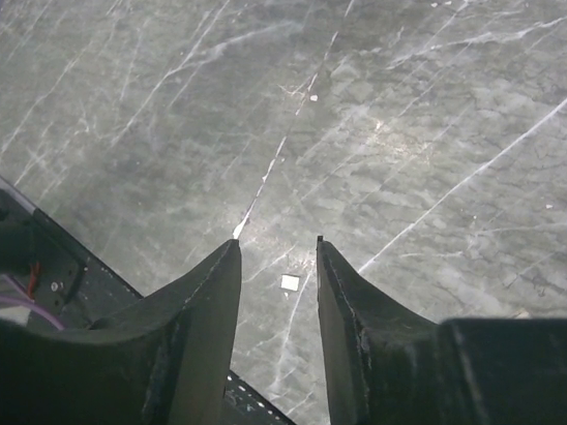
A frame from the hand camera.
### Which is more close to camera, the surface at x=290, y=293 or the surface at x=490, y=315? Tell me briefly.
Closer: the surface at x=490, y=315

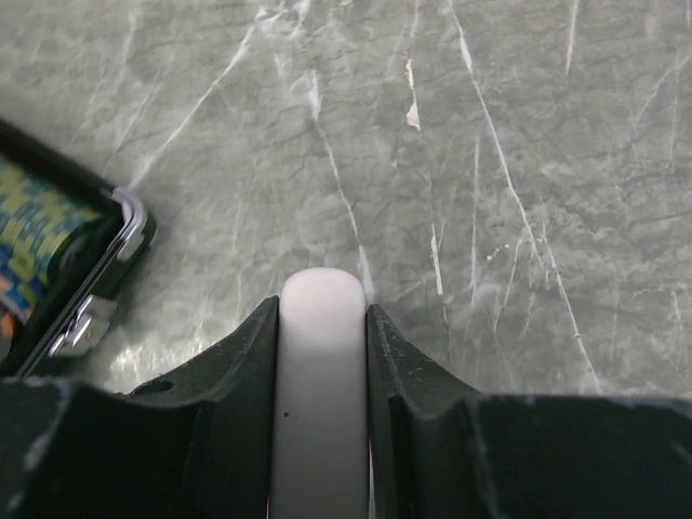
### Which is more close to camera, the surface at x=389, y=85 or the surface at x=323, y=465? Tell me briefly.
Closer: the surface at x=323, y=465

